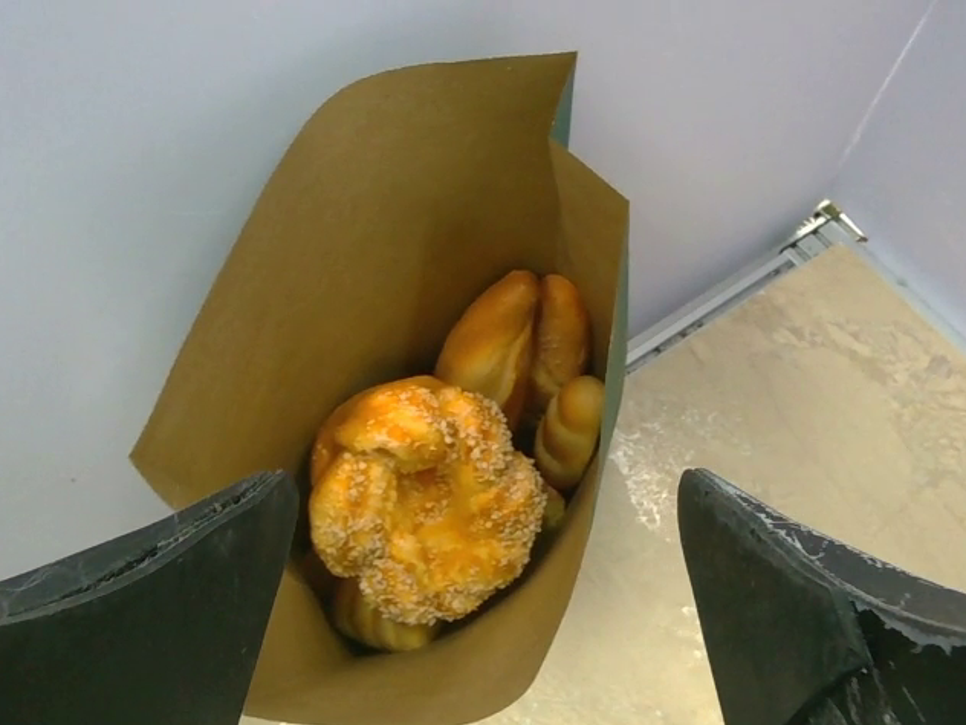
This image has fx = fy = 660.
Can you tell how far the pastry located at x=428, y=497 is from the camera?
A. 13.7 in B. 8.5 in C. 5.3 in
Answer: A. 13.7 in
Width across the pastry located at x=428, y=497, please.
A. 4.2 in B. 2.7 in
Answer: A. 4.2 in
